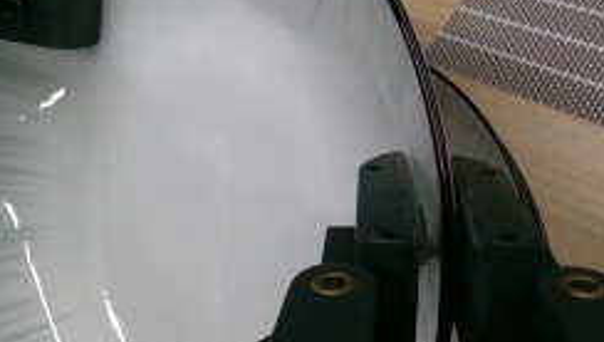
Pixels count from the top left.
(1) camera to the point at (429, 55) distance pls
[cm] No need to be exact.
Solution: 19 cm.
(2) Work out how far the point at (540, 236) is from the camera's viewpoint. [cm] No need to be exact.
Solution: 7 cm.
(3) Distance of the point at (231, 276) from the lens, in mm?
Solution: 169 mm.
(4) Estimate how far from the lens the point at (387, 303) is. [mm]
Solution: 75 mm.
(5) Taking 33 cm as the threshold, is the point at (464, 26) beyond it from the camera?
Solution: No.
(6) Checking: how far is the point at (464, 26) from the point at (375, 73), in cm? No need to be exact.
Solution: 9 cm.
